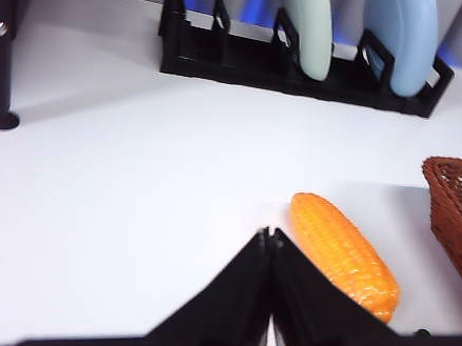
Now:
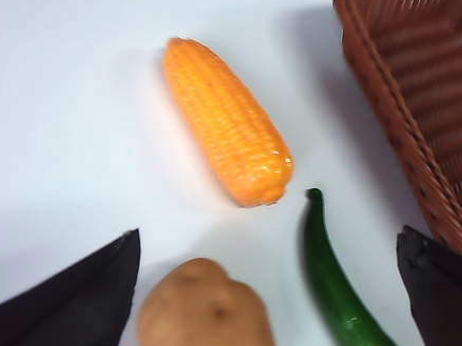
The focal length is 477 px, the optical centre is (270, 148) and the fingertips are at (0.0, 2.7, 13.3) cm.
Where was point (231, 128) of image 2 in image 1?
[342, 253]
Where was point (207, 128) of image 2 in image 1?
[322, 255]
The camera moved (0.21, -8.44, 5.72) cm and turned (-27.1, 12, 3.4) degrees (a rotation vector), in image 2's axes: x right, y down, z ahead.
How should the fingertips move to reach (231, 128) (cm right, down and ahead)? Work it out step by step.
In image 1: (342, 253)
Lens distortion: small
Corrected for the turn = (342, 253) rotated by (27.1, -12, -3.4) degrees = (239, 21)
Disparity in y = 21 - 128 = -107 px
Pixels from centre = 21 - 148 = -127 px
Depth = (focal length * move down - pixels from centre * move ahead) / disparity = (477 * (-8.44) - (-127) * 5.72) / (-107) = (-4025.88 - (-726.44)) / (-107) = -3299.44 / (-107) = 30.8 cm
Right of the camera = (x - centre x) * depth / focal length = (231 - 270) * 30.8 / 477 = -2.5 cm
Down from the camera = (y - centre y) * depth / focal length = (128 - 148) * 30.8 / 477 = -1.3 cm
From the fingertips = (right, down, depth) - fingertips = (-2.5, -1.3, 30.8) - (0.0, 2.7, 13.3) = (-2.5, -4.0, 17.5) cm
Between the fingers? no
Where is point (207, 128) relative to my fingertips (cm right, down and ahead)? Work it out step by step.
In image 1: (322, 255)
Lens distortion: small
Corrected for the turn = (322, 255) rotated by (27.1, -12, -3.4) degrees = (219, 24)
Disparity in y = 24 - 128 = -104 px
Pixels from centre = 24 - 148 = -124 px
Depth = (focal length * move down - pixels from centre * move ahead) / disparity = (477 * (-8.44) - (-124) * 5.72) / (-104) = (-4025.88 - (-709.28)) / (-104) = -3316.6 / (-104) = 31.9 cm
Right of the camera = (x - centre x) * depth / focal length = (207 - 270) * 31.9 / 477 = -4.2 cm
Down from the camera = (y - centre y) * depth / focal length = (128 - 148) * 31.9 / 477 = -1.3 cm
From the fingertips = (right, down, depth) - fingertips = (-4.2, -1.3, 31.9) - (0.0, 2.7, 13.3) = (-4.2, -4.0, 18.6) cm
Between the fingers? no
